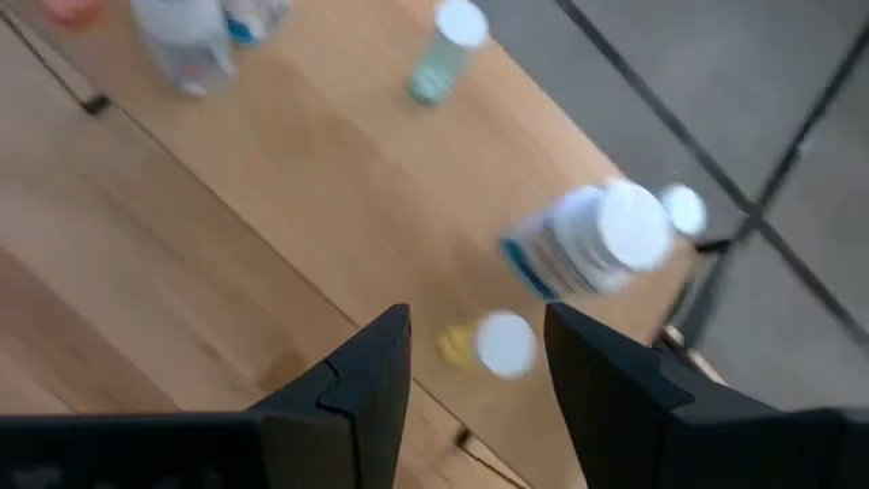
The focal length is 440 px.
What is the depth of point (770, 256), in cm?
177.0
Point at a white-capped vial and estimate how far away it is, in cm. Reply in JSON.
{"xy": [459, 35], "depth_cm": 21.0}
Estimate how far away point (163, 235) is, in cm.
33.6
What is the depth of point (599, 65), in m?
1.670
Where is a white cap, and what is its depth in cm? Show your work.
Position in the image: (505, 334)
Edge pixels: (505, 311), (505, 378)
Span in pixels = 378 − 311 = 67 px
Physical span ≈ 2.7 cm
Distance = focal length × physical span ÷ span in pixels = 440 × 2.7 ÷ 67 = 17.7 cm
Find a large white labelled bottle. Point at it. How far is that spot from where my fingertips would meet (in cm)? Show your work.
Where the fingertips would meet: at (485, 319), depth ≈ 10.9 cm
Large white labelled bottle: at (182, 25), depth ≈ 18.7 cm
Forward = object depth − fingertip depth = 18.7 − 10.9 = 7.8 cm
Right of the fingertips ≈ -12.3 cm
Down from the fingertips ≈ -11.3 cm
Total distance = √(forward² + right² + down²) = √(7.8² + (-12.3)² + (-11.3)²) = 18.4 cm
